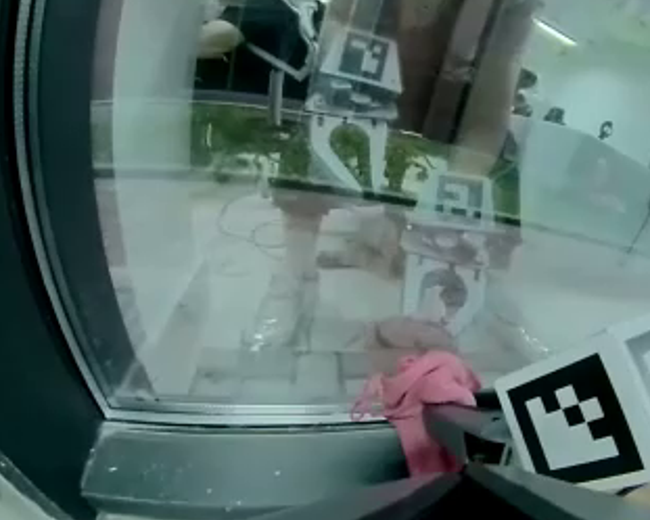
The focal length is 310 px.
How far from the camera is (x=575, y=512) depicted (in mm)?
42

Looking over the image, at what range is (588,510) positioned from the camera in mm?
41

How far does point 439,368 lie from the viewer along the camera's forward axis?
224mm

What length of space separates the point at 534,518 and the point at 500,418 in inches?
4.91

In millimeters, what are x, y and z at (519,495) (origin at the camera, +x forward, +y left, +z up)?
(58, -47, -64)

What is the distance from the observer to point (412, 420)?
23.2 cm

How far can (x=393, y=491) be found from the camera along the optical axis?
0.078 meters

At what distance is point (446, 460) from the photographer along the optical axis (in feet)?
0.682

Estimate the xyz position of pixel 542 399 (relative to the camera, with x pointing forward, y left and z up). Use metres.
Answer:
(0.109, -0.094, -0.064)

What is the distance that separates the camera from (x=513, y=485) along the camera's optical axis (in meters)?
0.064

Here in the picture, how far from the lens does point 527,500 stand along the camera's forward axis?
55 mm
